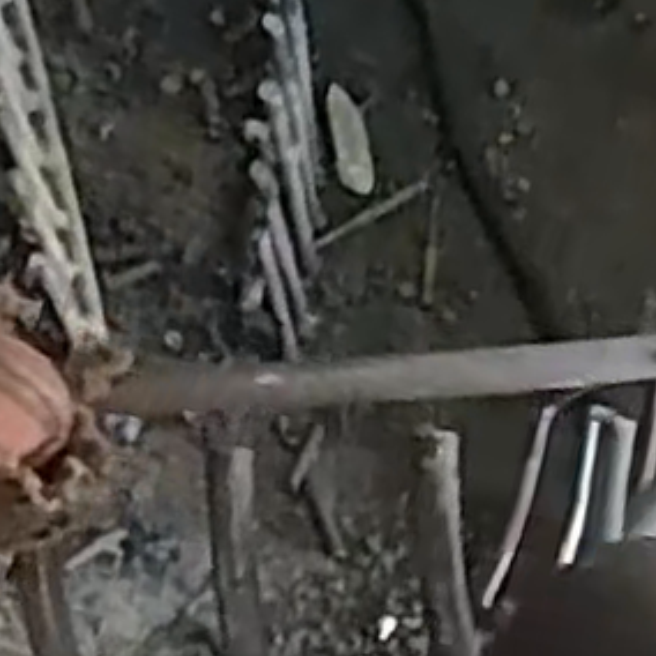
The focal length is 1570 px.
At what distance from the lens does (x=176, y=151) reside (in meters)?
0.543

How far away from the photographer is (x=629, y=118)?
0.554 meters

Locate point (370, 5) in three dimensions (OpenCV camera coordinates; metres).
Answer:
(0.016, -0.114, 0.569)

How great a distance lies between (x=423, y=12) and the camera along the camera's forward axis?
569 mm

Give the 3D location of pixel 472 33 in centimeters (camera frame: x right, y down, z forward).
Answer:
(5.2, -10.4, 56.5)

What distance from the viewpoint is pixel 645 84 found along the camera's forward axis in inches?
22.10

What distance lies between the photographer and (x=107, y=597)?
458 millimetres

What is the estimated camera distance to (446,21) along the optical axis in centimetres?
56.8

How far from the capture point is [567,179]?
539 millimetres

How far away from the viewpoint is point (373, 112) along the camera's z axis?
0.548 metres

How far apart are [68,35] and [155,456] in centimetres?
16.6

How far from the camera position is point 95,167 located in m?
0.538

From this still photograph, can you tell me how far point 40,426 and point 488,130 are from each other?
402mm

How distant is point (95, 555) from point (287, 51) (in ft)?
0.509

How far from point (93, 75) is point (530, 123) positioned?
0.151m

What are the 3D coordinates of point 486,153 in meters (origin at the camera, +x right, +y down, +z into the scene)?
(0.055, -0.060, 0.542)

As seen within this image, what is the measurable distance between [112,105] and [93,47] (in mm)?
25
